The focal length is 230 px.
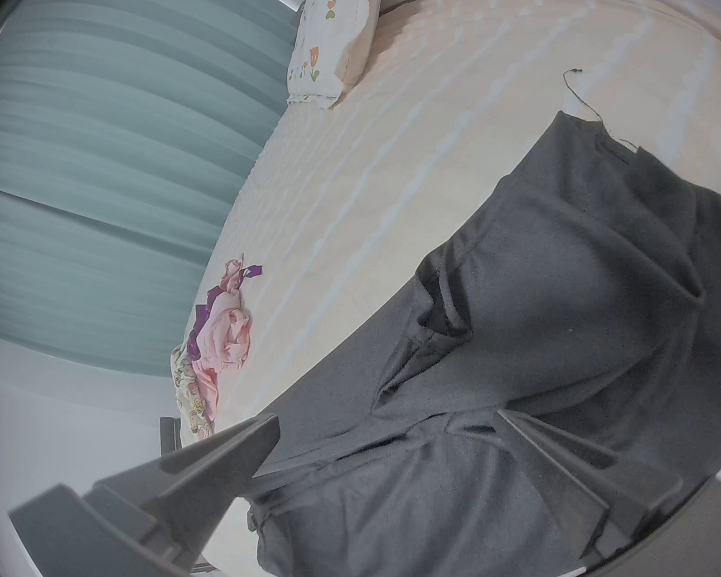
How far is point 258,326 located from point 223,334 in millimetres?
82

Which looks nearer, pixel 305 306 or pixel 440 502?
pixel 440 502

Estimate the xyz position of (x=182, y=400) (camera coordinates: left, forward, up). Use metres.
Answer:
(0.474, 0.496, -0.284)

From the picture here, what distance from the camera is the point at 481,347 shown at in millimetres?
109

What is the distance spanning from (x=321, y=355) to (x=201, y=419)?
1.742 feet

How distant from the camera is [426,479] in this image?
116 millimetres

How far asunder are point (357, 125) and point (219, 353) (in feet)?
1.47

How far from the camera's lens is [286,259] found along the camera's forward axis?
36.2cm

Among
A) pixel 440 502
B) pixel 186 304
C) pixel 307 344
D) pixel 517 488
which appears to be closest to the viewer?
pixel 517 488

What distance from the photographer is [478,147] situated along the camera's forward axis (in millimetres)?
160

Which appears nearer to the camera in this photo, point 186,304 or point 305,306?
point 305,306

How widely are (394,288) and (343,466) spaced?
150 millimetres

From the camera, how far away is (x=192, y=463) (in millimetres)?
48

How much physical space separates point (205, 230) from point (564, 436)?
179.4 cm

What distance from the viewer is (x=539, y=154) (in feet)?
0.33

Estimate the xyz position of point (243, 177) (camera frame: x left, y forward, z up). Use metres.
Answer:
(0.721, 1.295, 0.679)

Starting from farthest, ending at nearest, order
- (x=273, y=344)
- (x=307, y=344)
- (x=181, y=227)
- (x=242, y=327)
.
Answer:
(x=181, y=227) → (x=242, y=327) → (x=273, y=344) → (x=307, y=344)

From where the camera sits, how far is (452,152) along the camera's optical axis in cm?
17.8

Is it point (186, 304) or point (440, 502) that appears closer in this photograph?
point (440, 502)

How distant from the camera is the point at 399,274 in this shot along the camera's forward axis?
18.9cm

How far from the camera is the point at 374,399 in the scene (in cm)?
14.1

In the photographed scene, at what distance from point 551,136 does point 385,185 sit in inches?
6.25

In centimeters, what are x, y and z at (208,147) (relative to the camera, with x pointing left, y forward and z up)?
(86.9, 109.2, 79.7)
